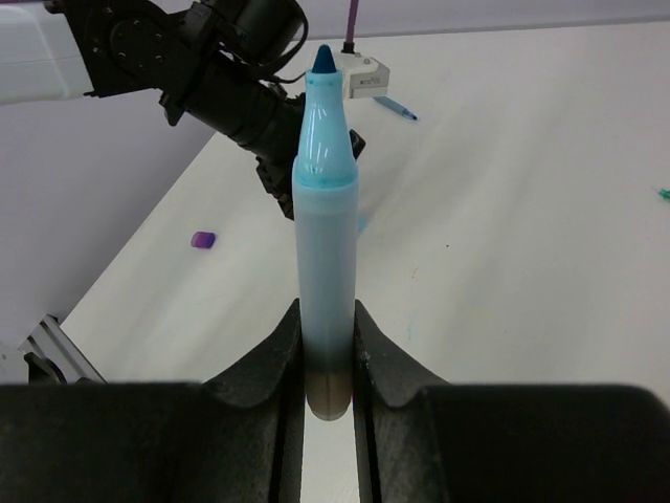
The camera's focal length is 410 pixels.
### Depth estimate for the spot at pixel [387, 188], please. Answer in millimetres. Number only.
519

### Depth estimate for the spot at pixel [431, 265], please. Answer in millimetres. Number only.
432

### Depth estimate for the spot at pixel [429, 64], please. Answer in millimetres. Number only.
612

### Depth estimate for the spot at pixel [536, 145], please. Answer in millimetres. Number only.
455

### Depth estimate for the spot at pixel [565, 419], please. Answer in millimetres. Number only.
33

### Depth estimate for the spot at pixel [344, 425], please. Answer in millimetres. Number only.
383

